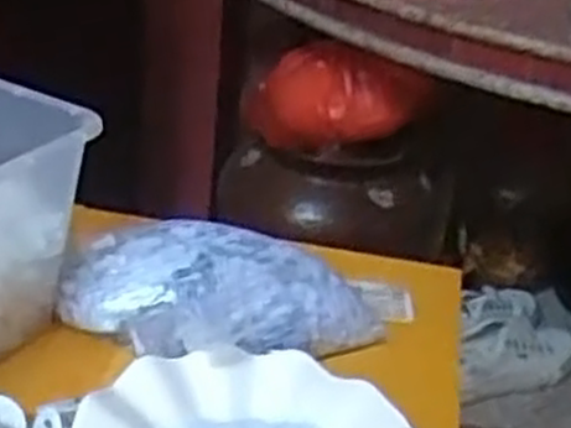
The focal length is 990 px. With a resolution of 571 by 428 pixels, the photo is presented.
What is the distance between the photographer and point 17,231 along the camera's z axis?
588 mm

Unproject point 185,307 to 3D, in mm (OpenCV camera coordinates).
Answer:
(-62, 57, 601)

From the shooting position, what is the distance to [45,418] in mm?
521

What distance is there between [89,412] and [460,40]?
24.71 inches

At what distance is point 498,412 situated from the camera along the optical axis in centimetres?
135.9

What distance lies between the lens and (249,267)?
0.637 metres

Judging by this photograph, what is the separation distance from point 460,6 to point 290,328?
595 millimetres

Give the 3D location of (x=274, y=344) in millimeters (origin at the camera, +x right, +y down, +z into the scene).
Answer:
(-7, 81, 606)

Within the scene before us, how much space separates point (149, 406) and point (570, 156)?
1.035 meters

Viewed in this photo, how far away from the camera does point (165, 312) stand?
59.6 cm

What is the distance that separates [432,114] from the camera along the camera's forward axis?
1474mm

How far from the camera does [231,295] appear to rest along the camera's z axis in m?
0.612

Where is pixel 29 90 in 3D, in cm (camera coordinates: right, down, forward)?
(-15.7, -7.5, 60.5)

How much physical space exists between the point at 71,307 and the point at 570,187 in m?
1.007

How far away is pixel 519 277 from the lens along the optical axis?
59.97 inches

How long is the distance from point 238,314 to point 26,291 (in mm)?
130

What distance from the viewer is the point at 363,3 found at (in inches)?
42.52

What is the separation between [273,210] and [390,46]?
0.356 metres
